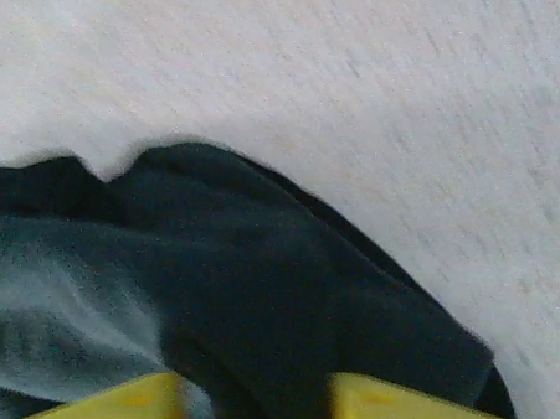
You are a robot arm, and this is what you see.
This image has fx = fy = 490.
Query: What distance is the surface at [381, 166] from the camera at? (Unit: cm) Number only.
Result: 27.0
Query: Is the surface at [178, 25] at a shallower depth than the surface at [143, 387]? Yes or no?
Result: No.
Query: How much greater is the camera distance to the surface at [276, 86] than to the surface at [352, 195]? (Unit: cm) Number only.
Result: 4.8
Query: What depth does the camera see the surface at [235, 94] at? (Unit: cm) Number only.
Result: 33.0
